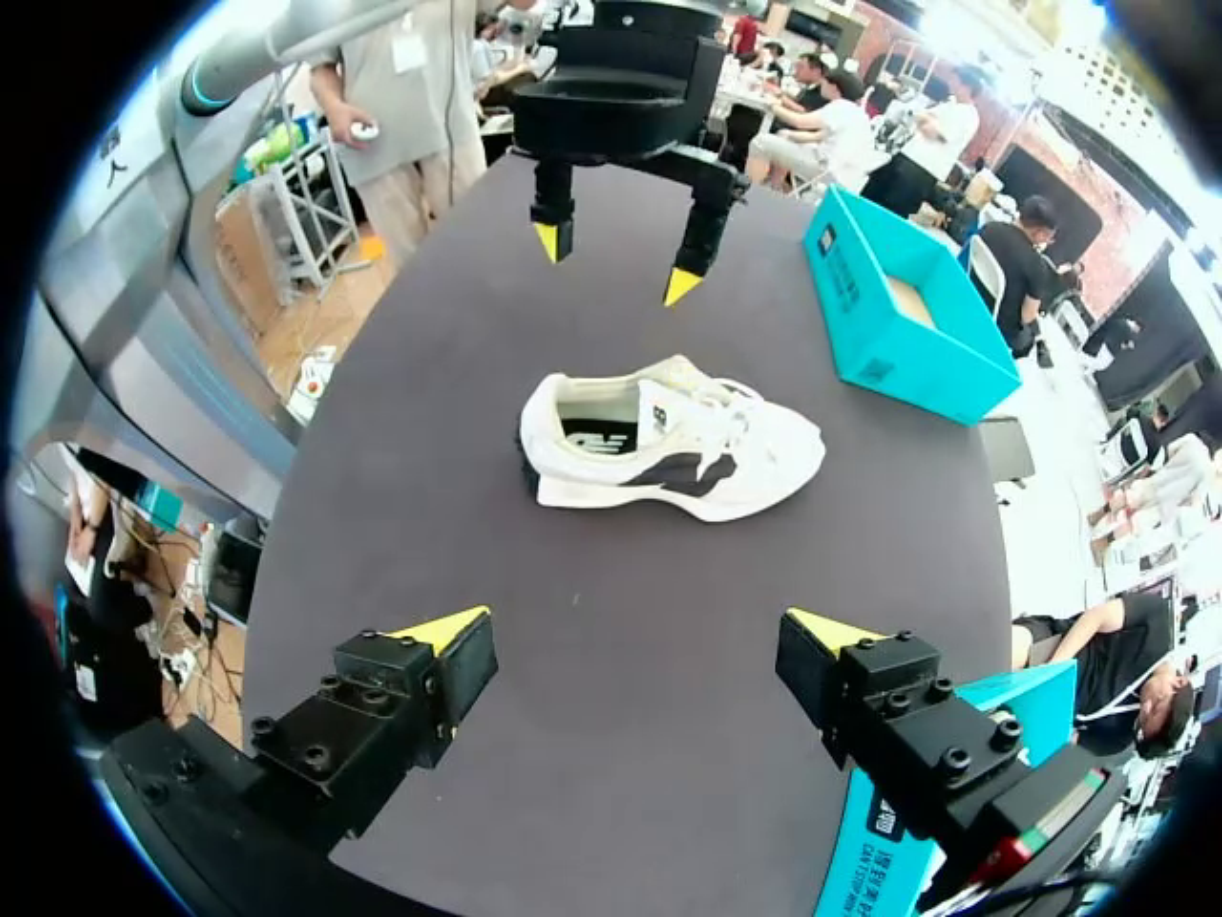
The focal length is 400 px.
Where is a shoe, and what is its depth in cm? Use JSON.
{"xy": [680, 438], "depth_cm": 30.2}
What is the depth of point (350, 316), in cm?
131.9
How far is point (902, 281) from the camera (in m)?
0.655
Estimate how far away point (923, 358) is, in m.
0.412
